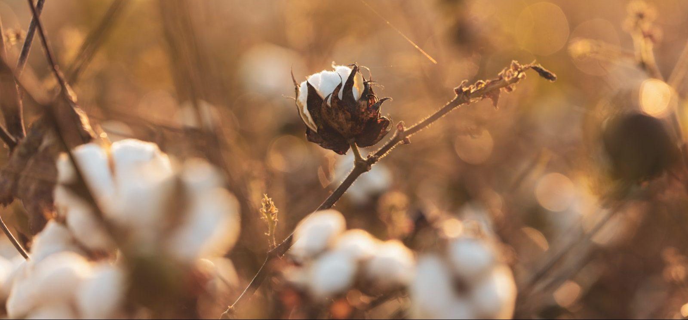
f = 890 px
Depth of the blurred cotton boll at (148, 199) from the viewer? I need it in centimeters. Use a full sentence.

The blurred cotton boll at (148, 199) is at a depth of 35.2 centimeters.

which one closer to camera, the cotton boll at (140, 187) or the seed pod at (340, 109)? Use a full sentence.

Of the cotton boll at (140, 187) and the seed pod at (340, 109), nearest the camera position is the cotton boll.

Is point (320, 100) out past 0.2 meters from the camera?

yes

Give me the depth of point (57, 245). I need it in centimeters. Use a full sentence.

From where the picture was taken, point (57, 245) is about 39.5 centimeters away.

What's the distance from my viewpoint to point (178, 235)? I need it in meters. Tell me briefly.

Point (178, 235) has a depth from the camera of 0.352 meters.

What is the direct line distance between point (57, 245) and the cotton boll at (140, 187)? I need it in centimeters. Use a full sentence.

Measured point to point, point (57, 245) and the cotton boll at (140, 187) are 6.4 centimeters apart.

